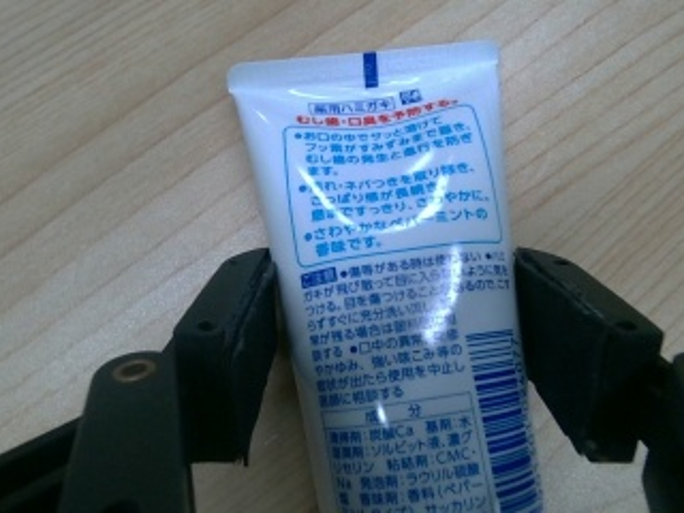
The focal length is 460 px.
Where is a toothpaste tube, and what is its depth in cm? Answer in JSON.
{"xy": [394, 266], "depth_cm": 8.4}
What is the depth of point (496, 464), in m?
0.077
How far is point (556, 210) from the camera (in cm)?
11.1
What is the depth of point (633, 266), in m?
0.110
